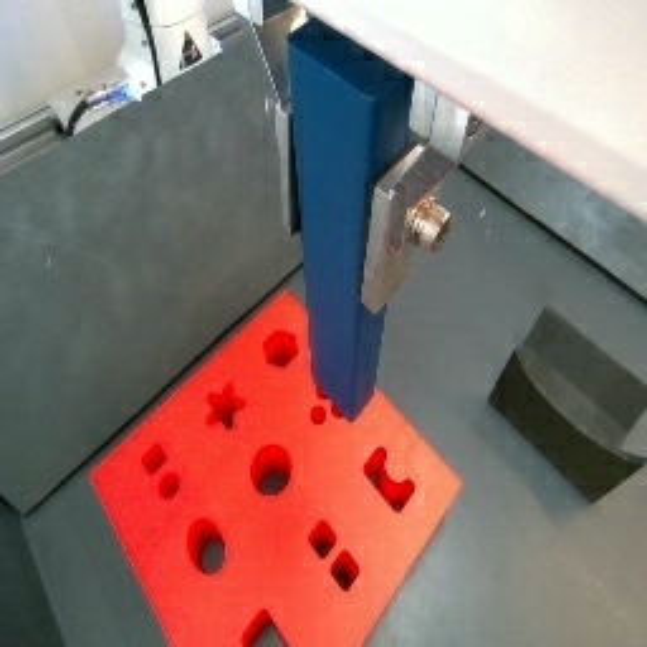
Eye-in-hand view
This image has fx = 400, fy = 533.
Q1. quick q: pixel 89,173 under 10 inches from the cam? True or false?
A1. False

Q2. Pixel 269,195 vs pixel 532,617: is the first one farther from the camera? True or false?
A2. True

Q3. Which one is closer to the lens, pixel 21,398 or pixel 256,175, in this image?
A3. Pixel 21,398

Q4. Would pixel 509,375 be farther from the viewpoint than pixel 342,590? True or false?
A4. True

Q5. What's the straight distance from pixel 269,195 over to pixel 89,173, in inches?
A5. 7.5 inches

